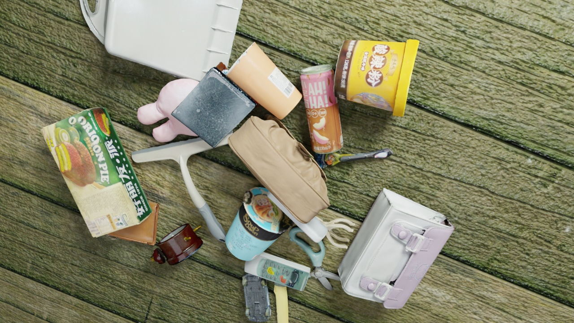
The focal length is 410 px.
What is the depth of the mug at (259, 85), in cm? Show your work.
Edge pixels: (239, 57), (292, 110)
Physical size ≈ 12.9 cm
Size in the image = √((292 - 239)² + (110 - 57)²) = 75 px
Depth = focal length · physical size / size in the image = 410 · 12.9 / 75 = 70.5 cm
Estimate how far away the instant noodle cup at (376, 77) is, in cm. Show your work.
Edge pixels: (334, 77), (411, 77)
Physical size ≈ 12.3 cm
Size in the image = 411 - 334 = 77 px
Depth = focal length · physical size / size in the image = 410 · 12.3 / 77 = 65.5 cm
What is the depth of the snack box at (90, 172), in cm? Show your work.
Edge pixels: (70, 116), (124, 228)
Physical size ≈ 24.8 cm
Size in the image = √((124 - 70)² + (228 - 116)²) = 124 px
Depth = focal length · physical size / size in the image = 410 · 24.8 / 124 = 82.0 cm
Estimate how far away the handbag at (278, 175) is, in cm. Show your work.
Edge pixels: (244, 122), (324, 209)
Physical size ≈ 20.6 cm
Size in the image = √((324 - 244)² + (209 - 122)²) = 118 px
Depth = focal length · physical size / size in the image = 410 · 20.6 / 118 = 71.6 cm
